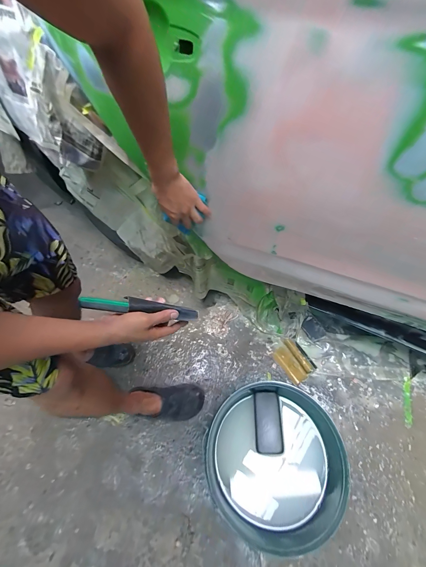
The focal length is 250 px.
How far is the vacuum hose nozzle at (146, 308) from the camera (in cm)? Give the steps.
Opposite edges: (79, 299), (198, 314)
Real size ≈ 23.9 cm
Size in pixels = √((198 - 79)² + (314 - 299)²) = 120 px
Distance from the camera = focal length · real size / size in pixels = 250 · 23.9 / 120 = 49.8 cm
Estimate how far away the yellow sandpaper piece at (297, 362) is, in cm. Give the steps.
Opposite edges: (279, 343), (307, 378)
Real size ≈ 17.3 cm
Size in pixels = √((307 - 279)² + (378 - 343)²) = 45 px
Distance from the camera = focal length · real size / size in pixels = 250 · 17.3 / 45 = 96.1 cm
